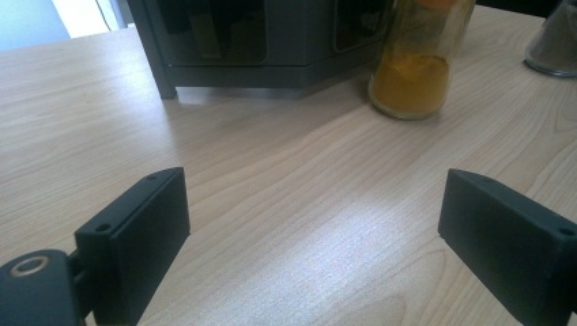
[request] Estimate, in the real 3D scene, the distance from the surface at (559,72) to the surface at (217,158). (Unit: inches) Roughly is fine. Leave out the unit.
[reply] 14
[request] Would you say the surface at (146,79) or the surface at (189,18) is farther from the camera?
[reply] surface at (146,79)
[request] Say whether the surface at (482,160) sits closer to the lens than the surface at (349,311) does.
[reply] No.
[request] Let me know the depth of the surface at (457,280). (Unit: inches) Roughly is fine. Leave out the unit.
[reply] 5
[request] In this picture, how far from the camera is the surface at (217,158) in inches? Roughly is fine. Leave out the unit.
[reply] 8
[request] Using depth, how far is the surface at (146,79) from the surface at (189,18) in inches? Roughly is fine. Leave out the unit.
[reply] 5
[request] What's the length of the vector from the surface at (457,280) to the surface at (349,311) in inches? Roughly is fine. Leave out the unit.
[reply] 2
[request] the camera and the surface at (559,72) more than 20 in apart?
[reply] No.
